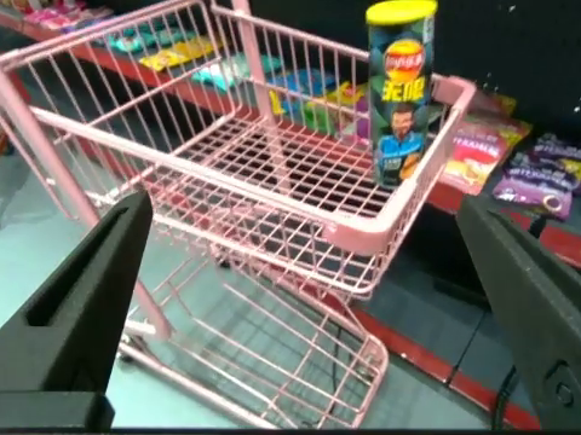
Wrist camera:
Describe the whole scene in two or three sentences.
A pink wire shopping cart stands on a pale floor, with a tall canister of chips in its upper basket. Behind it, colourful snack bags are lined up on a low red-edged shelf against a dark background. Two dark gripper jaws reach in from the left and right edges.
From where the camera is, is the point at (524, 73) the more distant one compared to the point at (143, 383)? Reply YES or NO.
NO.
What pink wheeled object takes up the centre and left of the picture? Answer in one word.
Cart
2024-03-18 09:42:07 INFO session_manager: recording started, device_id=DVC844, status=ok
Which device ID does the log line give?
The device ID is DVC844.
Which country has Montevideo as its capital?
Montevideo is the capital of Uruguay.
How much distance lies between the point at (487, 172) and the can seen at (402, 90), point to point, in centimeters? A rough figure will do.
From the point at (487, 172) to the can seen at (402, 90) it is 32 cm.
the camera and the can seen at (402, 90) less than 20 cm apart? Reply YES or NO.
NO.
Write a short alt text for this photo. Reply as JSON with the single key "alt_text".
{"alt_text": "A chip canister with a yellow lid in the upper basket of a pink wire shopping cart, with snack bags on a shelf behind and dark gripper jaws at both sides."}
